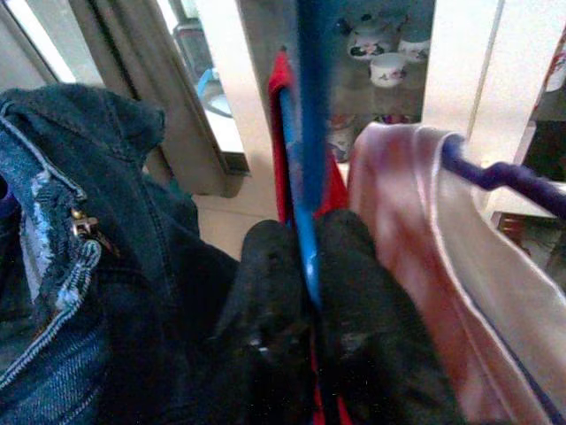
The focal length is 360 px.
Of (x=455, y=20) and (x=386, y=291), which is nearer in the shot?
(x=386, y=291)

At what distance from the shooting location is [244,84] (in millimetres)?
585

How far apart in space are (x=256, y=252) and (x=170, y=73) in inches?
39.43

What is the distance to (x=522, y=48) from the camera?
1.206 ft

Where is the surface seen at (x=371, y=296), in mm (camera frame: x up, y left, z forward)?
(-15, -15, 63)

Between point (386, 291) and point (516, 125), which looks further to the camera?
point (516, 125)

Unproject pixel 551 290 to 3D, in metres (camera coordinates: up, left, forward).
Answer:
(-0.030, -0.097, 0.131)

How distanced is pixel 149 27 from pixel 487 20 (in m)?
0.730

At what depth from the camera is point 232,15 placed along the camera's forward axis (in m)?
0.480

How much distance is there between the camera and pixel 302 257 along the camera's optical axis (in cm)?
7.6

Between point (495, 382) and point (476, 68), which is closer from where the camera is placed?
point (495, 382)

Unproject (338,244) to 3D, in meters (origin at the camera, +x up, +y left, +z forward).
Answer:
(-0.008, -0.011, 0.075)

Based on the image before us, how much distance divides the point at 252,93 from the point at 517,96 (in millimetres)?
375

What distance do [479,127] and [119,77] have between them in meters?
0.755

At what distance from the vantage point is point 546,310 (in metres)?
0.132

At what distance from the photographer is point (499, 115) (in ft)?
1.388

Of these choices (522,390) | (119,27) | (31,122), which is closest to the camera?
(522,390)

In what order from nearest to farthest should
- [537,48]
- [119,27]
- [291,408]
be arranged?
[291,408], [537,48], [119,27]

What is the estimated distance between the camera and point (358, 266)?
6.9 cm

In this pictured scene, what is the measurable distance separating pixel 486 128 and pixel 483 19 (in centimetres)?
13.1

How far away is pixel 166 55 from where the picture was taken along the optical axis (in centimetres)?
92.5

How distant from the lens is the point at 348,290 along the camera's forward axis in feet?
0.209

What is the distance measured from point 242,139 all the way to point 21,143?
53.0 cm
